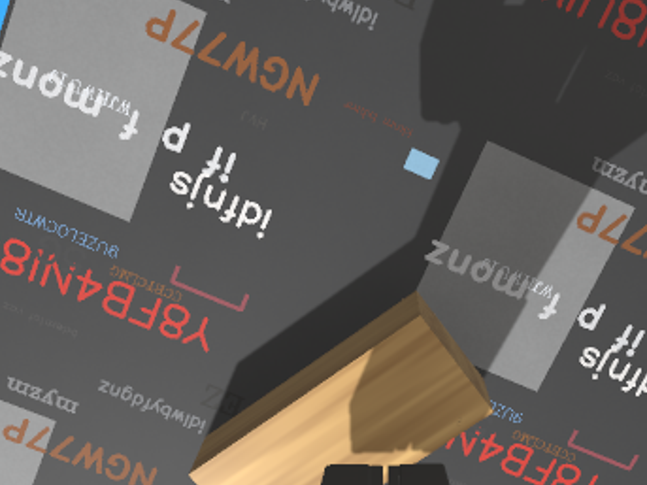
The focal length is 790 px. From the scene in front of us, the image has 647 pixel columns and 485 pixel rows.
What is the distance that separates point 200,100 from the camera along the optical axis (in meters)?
0.153

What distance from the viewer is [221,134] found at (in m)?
0.155

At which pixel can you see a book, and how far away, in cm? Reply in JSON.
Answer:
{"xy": [336, 159], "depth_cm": 15.4}

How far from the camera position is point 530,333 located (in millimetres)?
160

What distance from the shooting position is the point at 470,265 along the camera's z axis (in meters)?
0.157

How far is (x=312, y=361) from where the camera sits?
0.540 feet

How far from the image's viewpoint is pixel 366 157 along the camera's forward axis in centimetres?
15.4

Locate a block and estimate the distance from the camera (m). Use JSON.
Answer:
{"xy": [340, 418], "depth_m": 0.150}

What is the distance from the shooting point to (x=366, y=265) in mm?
159

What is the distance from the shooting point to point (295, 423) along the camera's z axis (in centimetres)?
15.1
